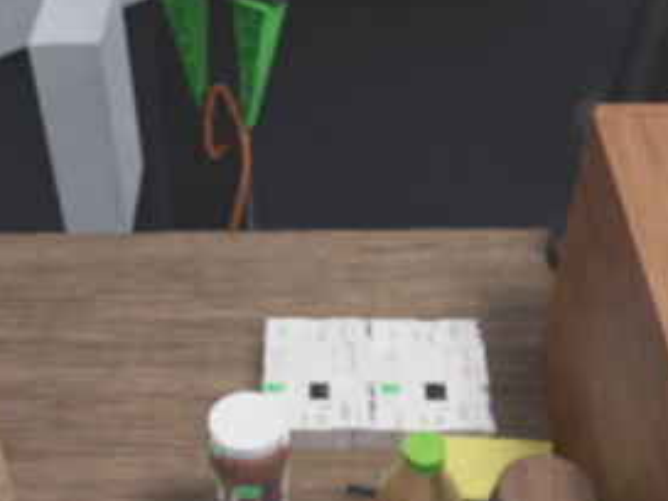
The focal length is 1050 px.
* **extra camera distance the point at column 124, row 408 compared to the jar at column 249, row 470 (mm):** 188
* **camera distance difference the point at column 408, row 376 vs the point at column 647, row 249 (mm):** 239
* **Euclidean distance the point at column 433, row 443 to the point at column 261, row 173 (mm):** 2028
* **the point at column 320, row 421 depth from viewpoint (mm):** 925
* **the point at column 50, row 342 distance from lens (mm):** 1037
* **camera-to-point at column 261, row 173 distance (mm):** 2704
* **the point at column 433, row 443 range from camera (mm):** 719
